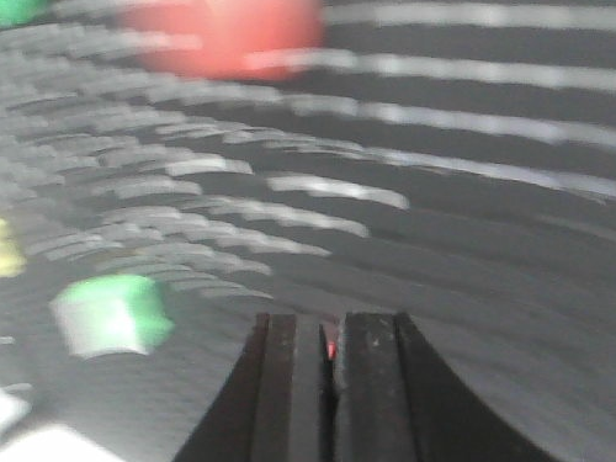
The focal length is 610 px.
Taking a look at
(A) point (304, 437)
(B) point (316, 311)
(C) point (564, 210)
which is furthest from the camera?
(B) point (316, 311)

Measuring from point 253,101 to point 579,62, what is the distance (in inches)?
4.55

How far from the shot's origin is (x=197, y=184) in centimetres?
26.5

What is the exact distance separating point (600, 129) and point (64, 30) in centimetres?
22.4

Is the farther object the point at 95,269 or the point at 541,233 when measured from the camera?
the point at 95,269

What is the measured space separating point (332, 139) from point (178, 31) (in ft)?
0.207

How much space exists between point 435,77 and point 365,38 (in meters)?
0.026

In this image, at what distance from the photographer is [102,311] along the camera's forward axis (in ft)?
1.054

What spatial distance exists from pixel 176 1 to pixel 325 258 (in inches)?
4.38

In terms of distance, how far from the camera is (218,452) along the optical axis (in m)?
0.076

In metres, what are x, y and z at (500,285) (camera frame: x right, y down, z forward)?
(0.064, 0.018, 0.203)

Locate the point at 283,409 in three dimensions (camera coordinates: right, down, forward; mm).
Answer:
(-3, 24, 84)

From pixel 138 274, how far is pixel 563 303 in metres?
0.216

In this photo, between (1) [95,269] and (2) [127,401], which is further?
(2) [127,401]

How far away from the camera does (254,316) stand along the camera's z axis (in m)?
0.285

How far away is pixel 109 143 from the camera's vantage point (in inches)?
11.36

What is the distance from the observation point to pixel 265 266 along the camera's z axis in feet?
0.868

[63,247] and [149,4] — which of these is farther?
[63,247]

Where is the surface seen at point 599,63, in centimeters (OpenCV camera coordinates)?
(7.6, -4.4, 15.5)

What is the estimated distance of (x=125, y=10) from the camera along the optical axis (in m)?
0.243

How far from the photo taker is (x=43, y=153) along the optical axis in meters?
0.326

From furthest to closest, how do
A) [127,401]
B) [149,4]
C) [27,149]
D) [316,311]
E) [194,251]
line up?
[127,401] → [27,149] → [194,251] → [316,311] → [149,4]

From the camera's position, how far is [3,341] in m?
0.496
